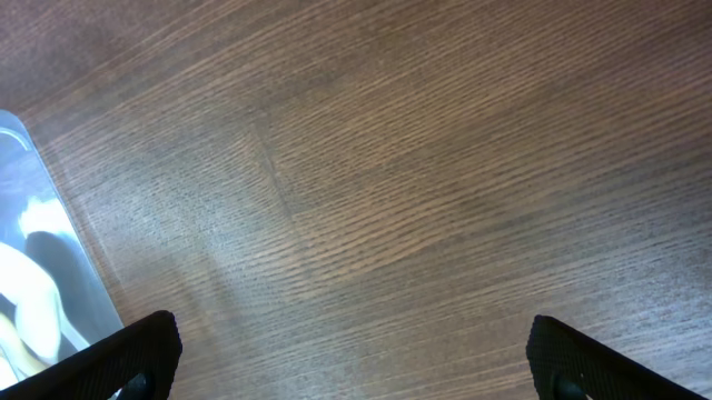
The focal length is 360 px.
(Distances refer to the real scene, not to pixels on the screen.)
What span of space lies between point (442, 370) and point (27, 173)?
0.923 ft

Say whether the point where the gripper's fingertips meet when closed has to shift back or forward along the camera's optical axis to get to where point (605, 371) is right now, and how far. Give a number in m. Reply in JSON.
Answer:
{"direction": "back", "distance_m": 0.028}

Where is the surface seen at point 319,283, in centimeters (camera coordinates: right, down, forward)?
(-1.9, 4.8, 20.4)

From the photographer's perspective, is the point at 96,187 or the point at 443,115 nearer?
the point at 443,115

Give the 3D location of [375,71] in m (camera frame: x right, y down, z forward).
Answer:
(0.012, -0.066, 0.187)

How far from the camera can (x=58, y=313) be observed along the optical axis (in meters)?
0.230

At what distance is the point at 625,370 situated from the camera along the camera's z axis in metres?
0.065

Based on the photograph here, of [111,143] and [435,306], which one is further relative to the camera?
[111,143]

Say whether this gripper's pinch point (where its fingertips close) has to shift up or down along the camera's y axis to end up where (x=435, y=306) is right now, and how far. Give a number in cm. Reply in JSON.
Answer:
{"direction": "down", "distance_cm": 2.3}

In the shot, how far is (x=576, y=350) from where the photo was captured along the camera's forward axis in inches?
2.95

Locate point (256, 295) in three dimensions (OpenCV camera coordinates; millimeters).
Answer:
(-56, 57, 211)

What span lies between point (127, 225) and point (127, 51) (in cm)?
10.3

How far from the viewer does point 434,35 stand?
0.181m

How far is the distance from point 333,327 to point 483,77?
15.6cm

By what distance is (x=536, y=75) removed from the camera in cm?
17.5

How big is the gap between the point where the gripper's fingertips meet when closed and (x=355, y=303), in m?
0.110

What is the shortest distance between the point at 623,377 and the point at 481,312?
0.133 m

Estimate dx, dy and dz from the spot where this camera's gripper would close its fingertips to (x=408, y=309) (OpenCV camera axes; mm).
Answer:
(31, 26, 102)

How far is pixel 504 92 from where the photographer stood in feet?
0.584

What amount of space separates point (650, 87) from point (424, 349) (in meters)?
0.171

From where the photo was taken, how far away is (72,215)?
22.6 cm

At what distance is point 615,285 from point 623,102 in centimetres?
8.9

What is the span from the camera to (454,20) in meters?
0.178

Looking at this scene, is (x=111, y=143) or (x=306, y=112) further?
(x=111, y=143)

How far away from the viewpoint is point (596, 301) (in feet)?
0.593
